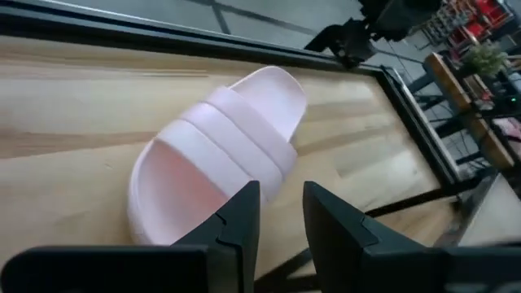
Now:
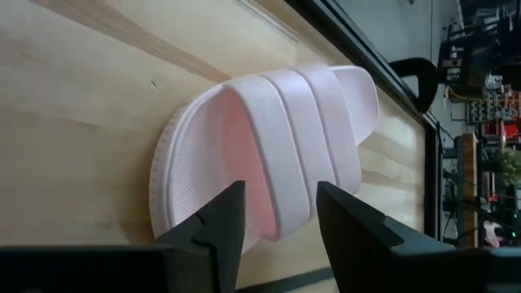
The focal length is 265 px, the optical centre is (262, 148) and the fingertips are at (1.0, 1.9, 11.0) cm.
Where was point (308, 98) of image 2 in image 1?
[219, 117]
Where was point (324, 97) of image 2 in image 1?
[232, 110]
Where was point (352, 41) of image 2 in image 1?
[253, 51]
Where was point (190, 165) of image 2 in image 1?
[156, 208]
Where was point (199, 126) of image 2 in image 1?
[149, 177]
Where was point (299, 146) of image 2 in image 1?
[233, 157]
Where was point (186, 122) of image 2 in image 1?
[135, 179]
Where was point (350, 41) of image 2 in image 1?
[252, 51]
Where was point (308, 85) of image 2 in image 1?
[214, 107]
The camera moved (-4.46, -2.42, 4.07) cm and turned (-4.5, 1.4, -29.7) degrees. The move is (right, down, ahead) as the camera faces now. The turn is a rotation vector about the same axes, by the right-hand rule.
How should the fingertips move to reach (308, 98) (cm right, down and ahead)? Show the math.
Same point in image 1: (219, 117)
Lens distortion: small
Corrected for the turn = (219, 117) rotated by (4.5, -1.4, 29.7) degrees = (239, 77)
Shift in x = 239 − 308 = -69 px
Pixels from centre = 239 − 262 = -23 px
Depth = (focal length × move right − pixels from centre × move ahead) / shift = (265 × (-4.46) − (-23) × 4.07) / (-69) = (-1181.9 − (-93.61)) / (-69) = -1088.29 / (-69) = 15.8 cm
Right of the camera = (x − centre x) × depth / focal length = (308 − 262) × 15.8 / 265 = 2.7 cm
Down from the camera = (y − centre y) × depth / focal length = (98 − 148) × 15.8 / 265 = -3.0 cm
From the fingertips = (right, down, depth) − fingertips = (2.7, -3.0, 15.8) − (1.0, 1.9, 11.0) = (1.7, -4.9, 4.8) cm
Between the fingers? no
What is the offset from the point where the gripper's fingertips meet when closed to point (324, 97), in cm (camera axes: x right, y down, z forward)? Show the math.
Same point in image 1: (232, 110)
Lens distortion: small
Corrected for the turn = (232, 110) rotated by (4.5, -1.4, 29.7) degrees = (254, 78)
Shift in x = 254 − 324 = -70 px
Pixels from centre = 254 − 262 = -8 px
Depth = (focal length × move right − pixels from centre × move ahead) / shift = (265 × (-4.46) − (-8) × 4.07) / (-70) = (-1181.9 − (-32.56)) / (-70) = -1149.34 / (-70) = 16.4 cm
Right of the camera = (x − centre x) × depth / focal length = (324 − 262) × 16.4 / 265 = 3.8 cm
Down from the camera = (y − centre y) × depth / focal length = (97 − 148) × 16.4 / 265 = -3.2 cm
From the fingertips = (right, down, depth) − fingertips = (3.8, -3.2, 16.4) − (1.0, 1.9, 11.0) = (2.8, -5.1, 5.4) cm
Between the fingers? no
